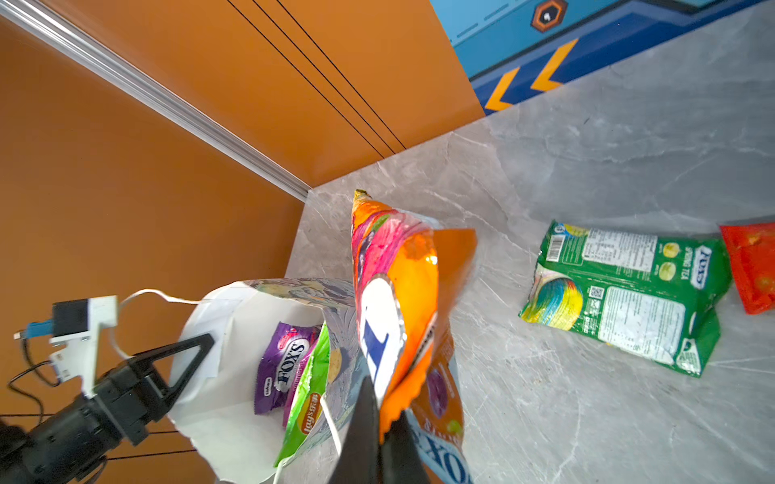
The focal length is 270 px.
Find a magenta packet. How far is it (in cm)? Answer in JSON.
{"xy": [292, 341], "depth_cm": 40.9}
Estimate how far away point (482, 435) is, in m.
0.348
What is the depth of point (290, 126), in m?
0.706
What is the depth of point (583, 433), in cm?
29.2
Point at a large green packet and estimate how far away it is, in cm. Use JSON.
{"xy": [631, 289], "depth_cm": 28.6}
